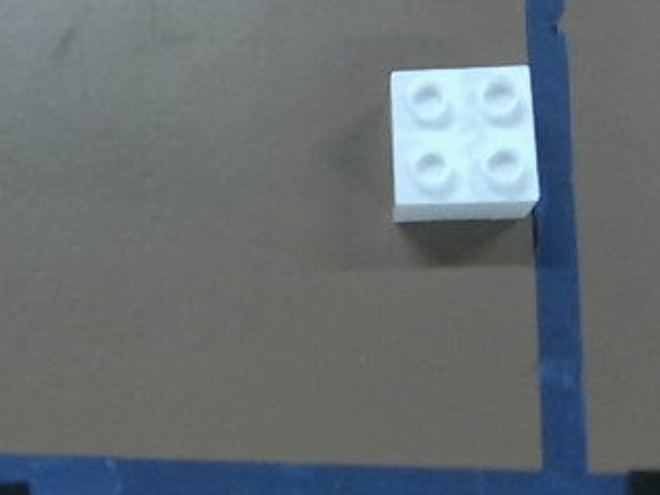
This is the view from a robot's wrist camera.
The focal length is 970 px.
Report the depth value at the point at (470, 63). A rough figure will do. Tell me briefly.
Answer: Around 0.25 m.
Report the depth value at the point at (656, 345). A rough figure will do. Tell me briefly.
Answer: Around 0.23 m.
Report the depth value at the point at (646, 493). A rough figure will do. Tell me briefly.
Answer: Around 0.15 m.
Report the depth value at the point at (151, 101). A rough figure will do. Tell me briefly.
Answer: Around 0.25 m.
